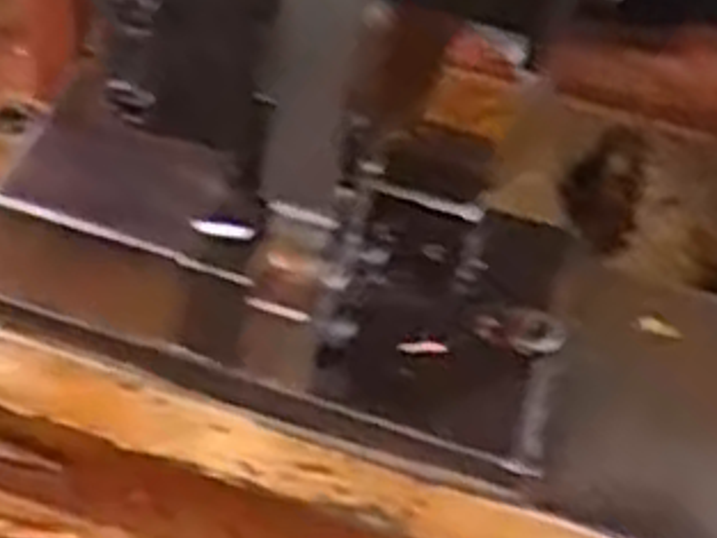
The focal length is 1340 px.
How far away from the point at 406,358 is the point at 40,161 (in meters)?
0.097

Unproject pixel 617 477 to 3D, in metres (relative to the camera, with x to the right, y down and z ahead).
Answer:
(0.059, 0.048, 0.314)

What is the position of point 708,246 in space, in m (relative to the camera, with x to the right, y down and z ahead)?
(0.115, -0.007, 0.456)

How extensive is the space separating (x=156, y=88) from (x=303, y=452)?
106 mm

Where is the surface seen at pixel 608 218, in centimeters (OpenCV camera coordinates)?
(8.4, -1.7, 46.6)

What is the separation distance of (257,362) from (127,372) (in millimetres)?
34

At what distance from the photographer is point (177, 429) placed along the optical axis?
319 millimetres

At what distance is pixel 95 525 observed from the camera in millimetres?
366

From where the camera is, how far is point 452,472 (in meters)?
0.303

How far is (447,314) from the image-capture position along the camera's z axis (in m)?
0.324

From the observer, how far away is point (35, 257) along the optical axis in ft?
0.995

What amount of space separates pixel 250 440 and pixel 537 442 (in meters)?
0.066

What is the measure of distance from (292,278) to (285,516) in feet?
0.327

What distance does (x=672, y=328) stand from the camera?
341mm

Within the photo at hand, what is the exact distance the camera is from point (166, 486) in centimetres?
36.7

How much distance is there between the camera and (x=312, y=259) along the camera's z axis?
28.9cm

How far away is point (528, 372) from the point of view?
0.317 metres
